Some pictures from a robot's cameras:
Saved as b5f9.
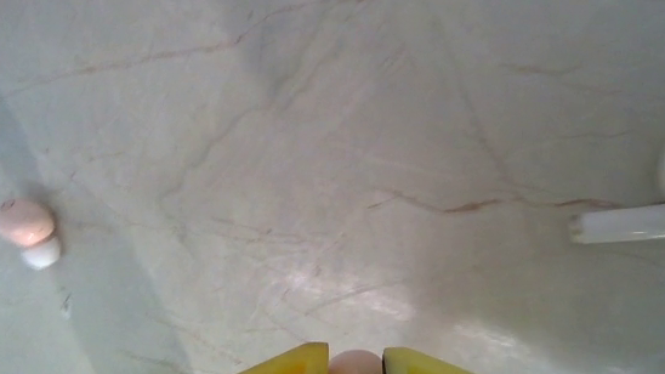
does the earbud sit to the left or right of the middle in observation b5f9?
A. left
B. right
A
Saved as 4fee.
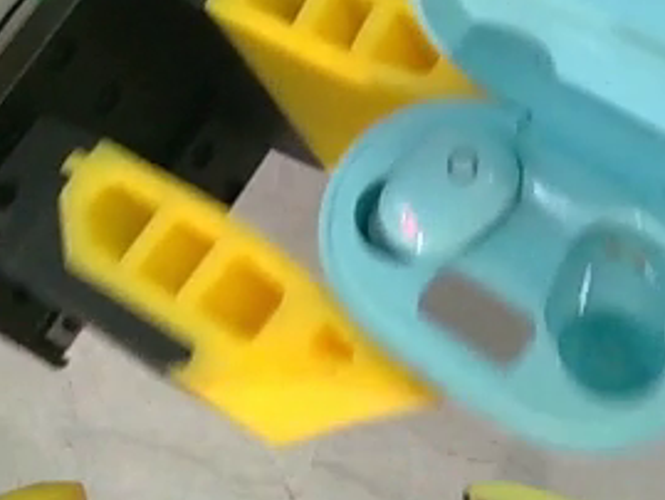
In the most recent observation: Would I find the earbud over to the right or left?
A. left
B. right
B
